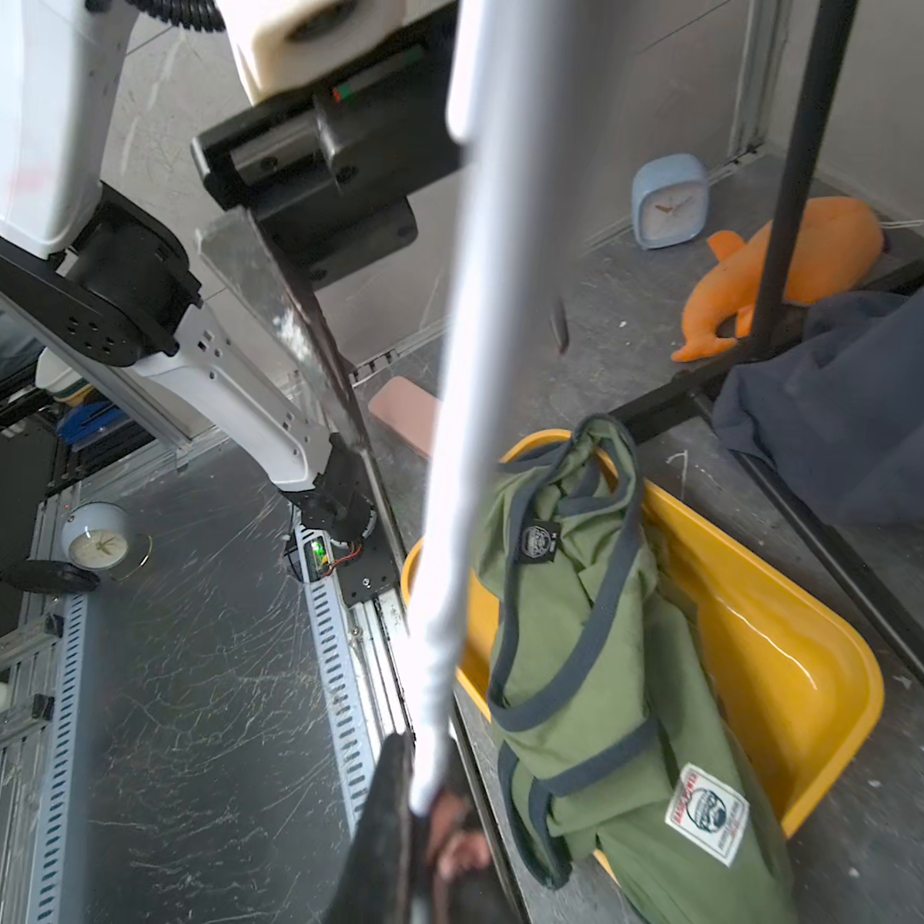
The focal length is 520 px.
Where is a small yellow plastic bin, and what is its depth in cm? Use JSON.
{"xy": [792, 668], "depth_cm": 43.8}
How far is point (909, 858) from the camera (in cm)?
37.0
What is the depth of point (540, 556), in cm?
44.3
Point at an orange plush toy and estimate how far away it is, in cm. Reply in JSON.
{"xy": [838, 245], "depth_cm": 54.6}
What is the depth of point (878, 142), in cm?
62.9
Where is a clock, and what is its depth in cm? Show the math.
Location: (669, 187)
Edges: (632, 205), (708, 196)
Size in the image = √((708 - 632)² + (205 - 196)²) = 77 px
Physical size ≈ 9.5 cm
Distance from the camera = focal length · physical size / size in the image = 520 · 9.5 / 77 = 64.2 cm
